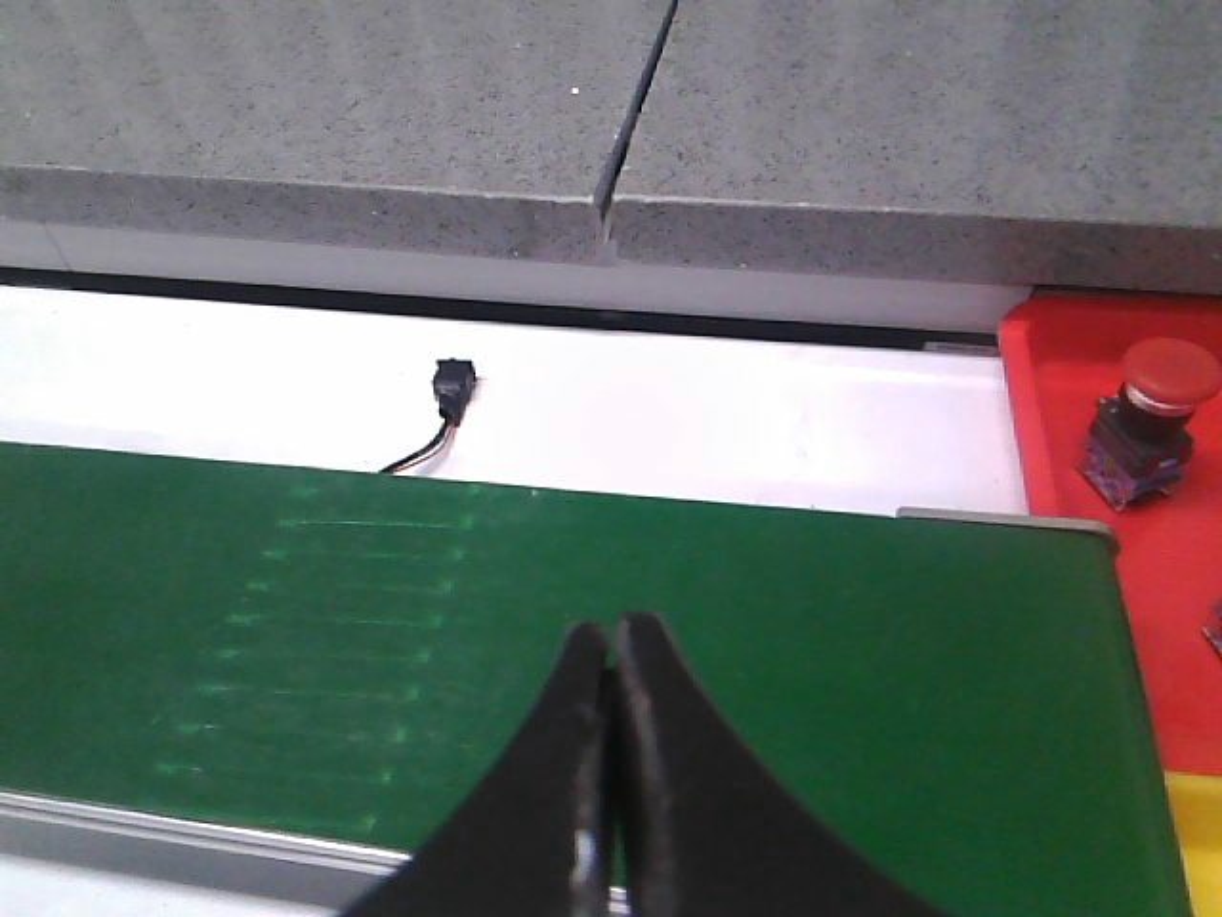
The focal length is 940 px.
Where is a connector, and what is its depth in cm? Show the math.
Pixel: (455, 373)
Edge pixels: (445, 416), (460, 359)
Size in the image = √((460 - 445)² + (416 - 359)²) = 59 px
Physical size ≈ 3.3 cm
Depth = focal length · physical size / size in the image = 940 · 3.3 / 59 = 52.6 cm
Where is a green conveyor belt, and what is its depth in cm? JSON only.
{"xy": [249, 644], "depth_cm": 34.2}
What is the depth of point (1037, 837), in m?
0.280
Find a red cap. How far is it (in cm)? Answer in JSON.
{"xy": [1173, 373], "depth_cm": 38.8}
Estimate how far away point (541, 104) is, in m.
0.539
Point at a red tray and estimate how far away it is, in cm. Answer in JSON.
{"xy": [1062, 342], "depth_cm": 49.2}
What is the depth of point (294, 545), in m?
0.370
